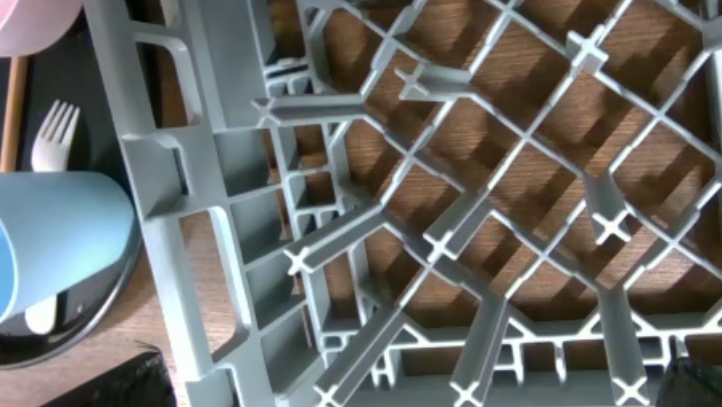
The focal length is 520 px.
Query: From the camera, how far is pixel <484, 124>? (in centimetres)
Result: Maybe 24.5 cm.
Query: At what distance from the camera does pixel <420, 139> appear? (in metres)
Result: About 0.242 m from the camera.
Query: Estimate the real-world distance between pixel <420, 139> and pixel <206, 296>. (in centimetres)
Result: Roughly 17.4 cm in a straight line.
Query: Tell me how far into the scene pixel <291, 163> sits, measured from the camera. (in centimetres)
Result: I'd estimate 27.6 cm.
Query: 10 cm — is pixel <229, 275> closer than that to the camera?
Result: no
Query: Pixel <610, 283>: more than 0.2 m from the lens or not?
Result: yes
